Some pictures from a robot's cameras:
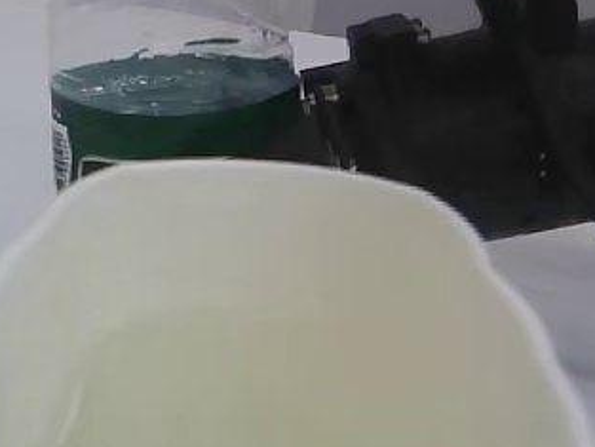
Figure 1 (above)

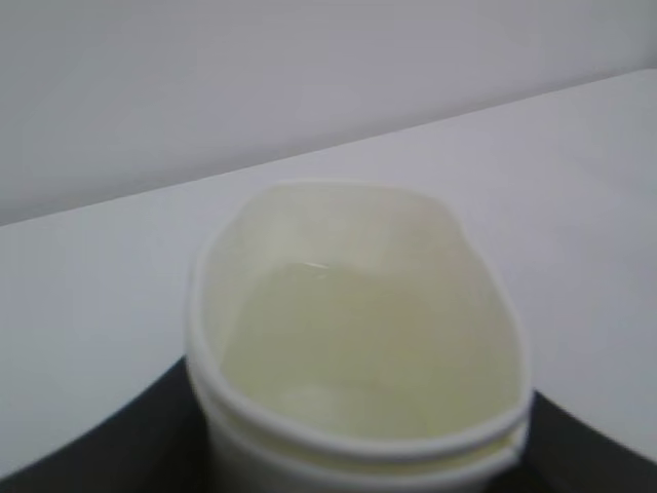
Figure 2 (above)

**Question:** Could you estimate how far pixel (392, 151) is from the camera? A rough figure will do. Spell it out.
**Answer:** seventeen inches

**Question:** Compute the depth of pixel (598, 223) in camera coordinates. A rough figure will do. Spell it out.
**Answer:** thirteen inches

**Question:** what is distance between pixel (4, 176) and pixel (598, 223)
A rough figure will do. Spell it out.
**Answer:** sixteen inches

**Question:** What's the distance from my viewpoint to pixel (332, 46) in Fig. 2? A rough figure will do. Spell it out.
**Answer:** sixteen inches

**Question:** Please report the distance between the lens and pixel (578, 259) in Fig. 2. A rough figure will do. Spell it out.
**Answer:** twelve inches

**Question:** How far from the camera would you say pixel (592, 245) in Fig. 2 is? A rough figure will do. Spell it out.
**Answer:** thirteen inches

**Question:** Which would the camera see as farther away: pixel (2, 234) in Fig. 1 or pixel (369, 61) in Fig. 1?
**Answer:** pixel (2, 234) in Fig. 1

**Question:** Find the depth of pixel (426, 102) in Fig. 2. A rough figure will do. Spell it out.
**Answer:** twenty inches

